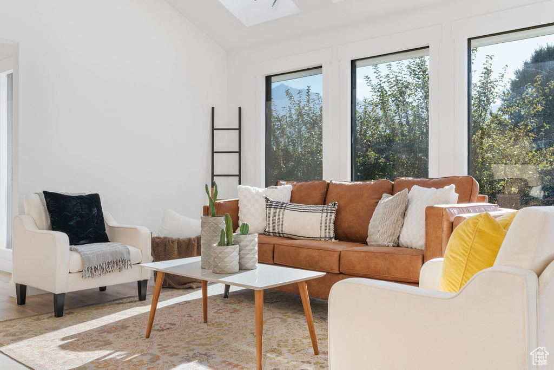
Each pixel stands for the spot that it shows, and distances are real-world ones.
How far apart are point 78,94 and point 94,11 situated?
0.85 meters

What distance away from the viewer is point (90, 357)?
2324 mm

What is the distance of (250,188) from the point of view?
3.99 metres

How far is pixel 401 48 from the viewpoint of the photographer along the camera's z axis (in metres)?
4.23

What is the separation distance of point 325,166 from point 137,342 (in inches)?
110

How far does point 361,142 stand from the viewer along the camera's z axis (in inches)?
181

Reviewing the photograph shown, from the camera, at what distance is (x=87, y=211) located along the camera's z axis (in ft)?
12.2

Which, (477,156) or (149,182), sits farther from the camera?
(149,182)

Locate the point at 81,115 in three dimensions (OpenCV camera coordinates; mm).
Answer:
(-1836, -652, 4262)

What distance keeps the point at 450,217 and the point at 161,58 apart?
12.0 ft

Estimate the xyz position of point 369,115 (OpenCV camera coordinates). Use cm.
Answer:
(93, -70, 455)

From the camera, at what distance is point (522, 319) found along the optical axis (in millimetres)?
1146

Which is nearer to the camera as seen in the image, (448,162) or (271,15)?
(448,162)

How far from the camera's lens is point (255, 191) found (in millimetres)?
3967

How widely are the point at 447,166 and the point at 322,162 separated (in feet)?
4.40

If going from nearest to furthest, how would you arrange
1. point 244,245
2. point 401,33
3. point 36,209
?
point 244,245 < point 36,209 < point 401,33

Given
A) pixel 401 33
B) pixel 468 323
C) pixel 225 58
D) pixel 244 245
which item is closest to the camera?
pixel 468 323

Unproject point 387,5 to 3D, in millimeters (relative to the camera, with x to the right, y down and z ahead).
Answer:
(1014, -1649, 4168)

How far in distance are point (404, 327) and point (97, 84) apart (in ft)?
13.0

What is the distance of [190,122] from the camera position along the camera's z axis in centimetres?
523

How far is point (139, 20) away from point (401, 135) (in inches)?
116

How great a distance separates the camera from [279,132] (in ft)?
17.4
